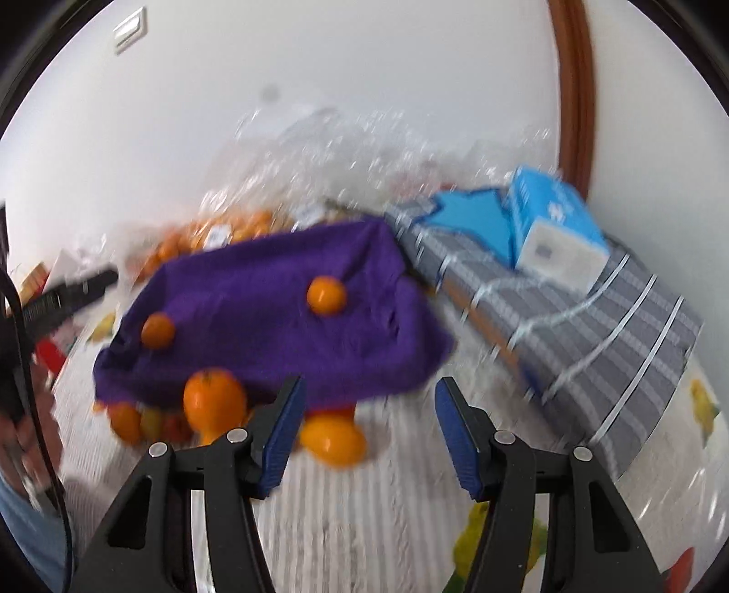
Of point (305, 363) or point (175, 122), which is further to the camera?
point (175, 122)

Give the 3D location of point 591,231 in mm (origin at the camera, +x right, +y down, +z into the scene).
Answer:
(203, -73, 191)

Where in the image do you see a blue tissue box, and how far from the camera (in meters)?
(555, 228), 0.187 meters

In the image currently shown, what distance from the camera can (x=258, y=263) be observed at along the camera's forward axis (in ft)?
1.075

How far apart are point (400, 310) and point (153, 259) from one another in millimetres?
438

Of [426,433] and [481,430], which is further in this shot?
[426,433]

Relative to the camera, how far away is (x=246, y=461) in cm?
6.7

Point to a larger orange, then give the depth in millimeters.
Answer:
[214,402], 139 millimeters

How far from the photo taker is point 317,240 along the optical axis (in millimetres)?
318

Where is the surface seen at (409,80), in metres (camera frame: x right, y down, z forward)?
(0.063, -0.366, 0.334)

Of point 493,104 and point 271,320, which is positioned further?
point 493,104

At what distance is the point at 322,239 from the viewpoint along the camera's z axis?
317 millimetres

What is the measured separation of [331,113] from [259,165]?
0.468ft

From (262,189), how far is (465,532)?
480 mm

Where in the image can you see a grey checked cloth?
(614, 329)

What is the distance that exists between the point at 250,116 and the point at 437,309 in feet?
1.392

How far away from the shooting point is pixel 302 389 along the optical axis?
0.105 meters

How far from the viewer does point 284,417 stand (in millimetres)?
85

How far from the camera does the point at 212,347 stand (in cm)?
23.9

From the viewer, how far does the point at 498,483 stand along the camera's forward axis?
0.196 feet
